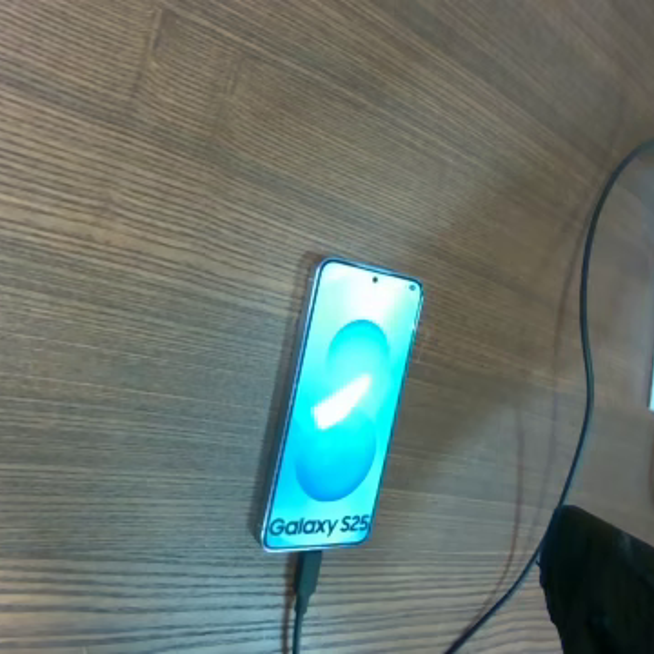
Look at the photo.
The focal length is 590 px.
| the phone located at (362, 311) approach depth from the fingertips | 19.4 centimeters |
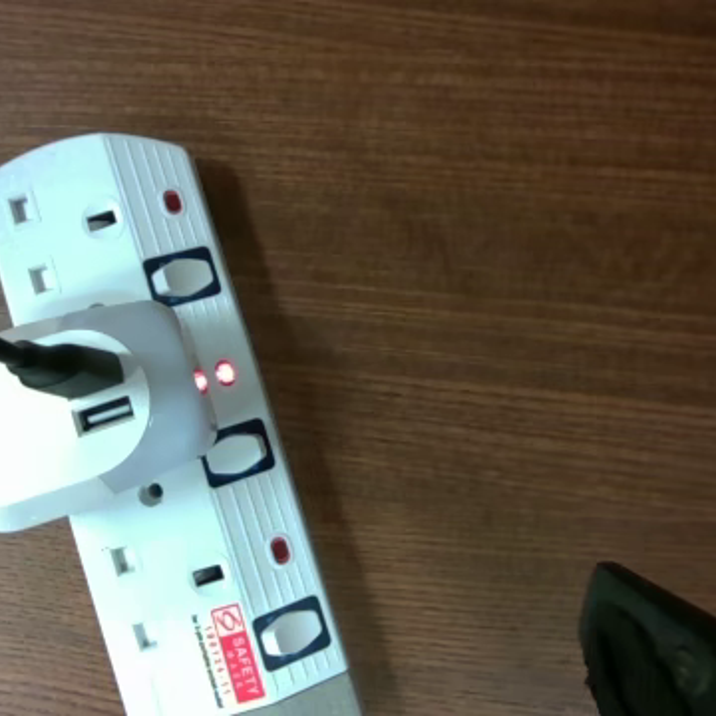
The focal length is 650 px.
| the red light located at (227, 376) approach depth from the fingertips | 10.0 centimeters |
